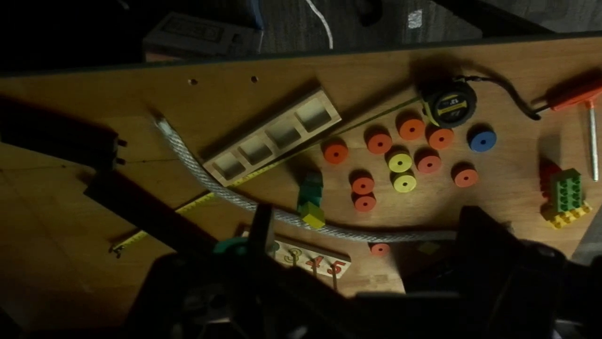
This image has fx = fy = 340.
the four-compartment wooden tray real width (m): 0.056
